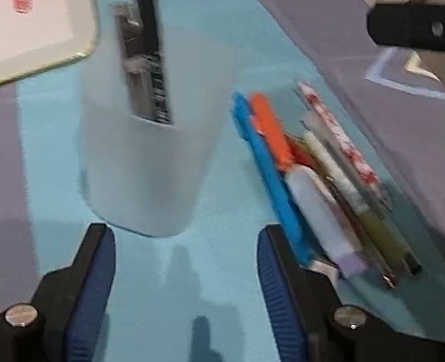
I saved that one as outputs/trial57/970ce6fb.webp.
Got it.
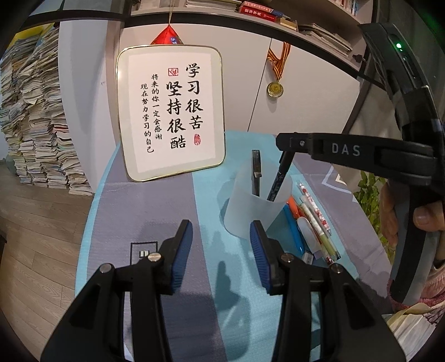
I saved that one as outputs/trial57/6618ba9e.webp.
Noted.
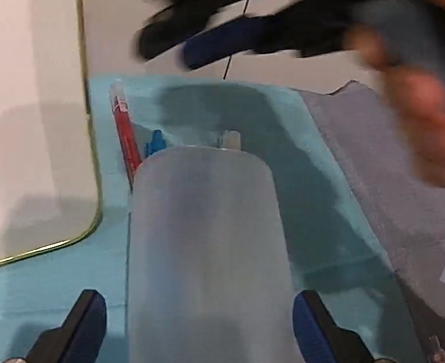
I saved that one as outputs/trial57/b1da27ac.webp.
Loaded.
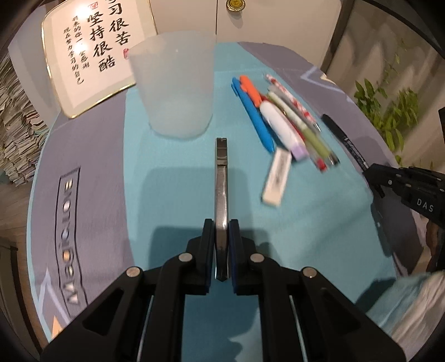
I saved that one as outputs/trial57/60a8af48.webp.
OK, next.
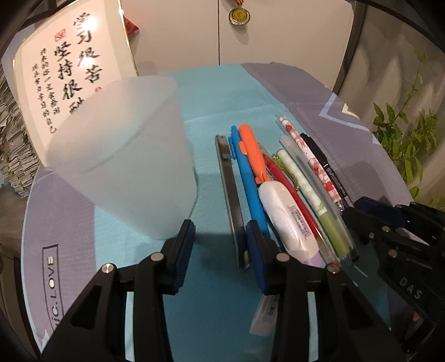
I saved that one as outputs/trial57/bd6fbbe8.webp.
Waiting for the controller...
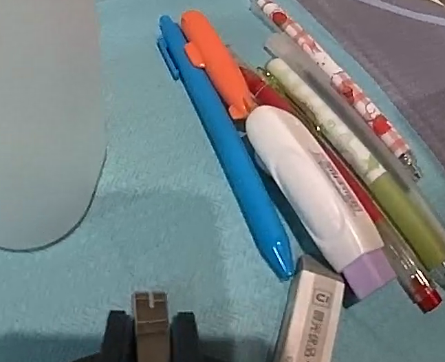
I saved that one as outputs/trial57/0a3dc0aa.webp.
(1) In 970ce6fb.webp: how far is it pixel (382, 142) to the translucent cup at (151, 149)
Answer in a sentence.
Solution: The straight-line distance between pixel (382, 142) and the translucent cup at (151, 149) is 221 millimeters.
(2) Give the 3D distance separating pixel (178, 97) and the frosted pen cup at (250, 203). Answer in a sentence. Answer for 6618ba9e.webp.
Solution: From pixel (178, 97) to the frosted pen cup at (250, 203) it is 213 millimeters.
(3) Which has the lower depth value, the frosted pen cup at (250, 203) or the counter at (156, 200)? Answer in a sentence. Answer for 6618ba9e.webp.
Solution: When the frosted pen cup at (250, 203) and the counter at (156, 200) are compared by distance to the camera, the closer is the frosted pen cup.
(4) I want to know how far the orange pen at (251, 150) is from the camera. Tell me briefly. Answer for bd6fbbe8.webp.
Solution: The orange pen at (251, 150) sits 151 millimeters from the camera.
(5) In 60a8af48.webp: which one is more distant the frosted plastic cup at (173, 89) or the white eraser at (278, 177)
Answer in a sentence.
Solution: Comparing how far the frosted plastic cup at (173, 89) and the white eraser at (278, 177) are from the camera, the farther is the white eraser.
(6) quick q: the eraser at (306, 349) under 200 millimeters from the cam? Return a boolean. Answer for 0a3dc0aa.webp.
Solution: True
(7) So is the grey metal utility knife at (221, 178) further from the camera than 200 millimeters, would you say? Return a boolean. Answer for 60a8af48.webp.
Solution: False
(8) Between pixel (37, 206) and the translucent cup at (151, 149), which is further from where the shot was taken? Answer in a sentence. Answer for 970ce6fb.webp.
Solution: Of the translucent cup at (151, 149) and pixel (37, 206), the more remote from the camera is pixel (37, 206).
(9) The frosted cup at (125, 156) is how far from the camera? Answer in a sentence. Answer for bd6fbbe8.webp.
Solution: From where the picture was taken, the frosted cup at (125, 156) is about 50 millimeters away.
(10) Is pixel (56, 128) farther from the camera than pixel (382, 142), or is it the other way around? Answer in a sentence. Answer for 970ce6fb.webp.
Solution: Of the pair pixel (56, 128) and pixel (382, 142), the one farther out is pixel (382, 142).
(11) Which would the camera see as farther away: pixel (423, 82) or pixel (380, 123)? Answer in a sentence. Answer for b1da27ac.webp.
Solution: Ranking pixel (423, 82) and pixel (380, 123) by depth, the farther comes out as pixel (380, 123).
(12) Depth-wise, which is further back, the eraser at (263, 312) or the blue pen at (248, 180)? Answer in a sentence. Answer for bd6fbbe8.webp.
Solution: Comparing how far the eraser at (263, 312) and the blue pen at (248, 180) are from the camera, the farther is the blue pen.
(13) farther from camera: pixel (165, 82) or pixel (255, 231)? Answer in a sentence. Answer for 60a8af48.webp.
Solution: Out of pixel (165, 82) and pixel (255, 231), the one further from the camera is pixel (255, 231).
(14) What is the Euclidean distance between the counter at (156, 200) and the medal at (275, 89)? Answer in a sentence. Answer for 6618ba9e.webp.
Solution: The counter at (156, 200) and the medal at (275, 89) sit about 563 millimeters from each other.
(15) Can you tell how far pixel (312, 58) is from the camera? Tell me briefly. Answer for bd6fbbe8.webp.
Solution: The camera is separated from pixel (312, 58) by 458 millimeters.
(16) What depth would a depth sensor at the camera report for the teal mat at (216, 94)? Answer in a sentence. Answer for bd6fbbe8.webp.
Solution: The teal mat at (216, 94) is at a depth of 228 millimeters.
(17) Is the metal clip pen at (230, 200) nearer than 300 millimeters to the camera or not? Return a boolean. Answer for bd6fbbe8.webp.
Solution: True
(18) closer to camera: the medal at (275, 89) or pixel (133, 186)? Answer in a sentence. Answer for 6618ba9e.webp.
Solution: Of the medal at (275, 89) and pixel (133, 186), the camera is closer to pixel (133, 186).
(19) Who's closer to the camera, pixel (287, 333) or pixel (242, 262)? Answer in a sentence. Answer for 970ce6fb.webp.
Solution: Between pixel (287, 333) and pixel (242, 262), the one more in the foreground is pixel (287, 333).
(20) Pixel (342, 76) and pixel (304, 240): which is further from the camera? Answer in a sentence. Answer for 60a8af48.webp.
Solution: When pixel (342, 76) and pixel (304, 240) are compared by camera distance, the farther is pixel (342, 76).
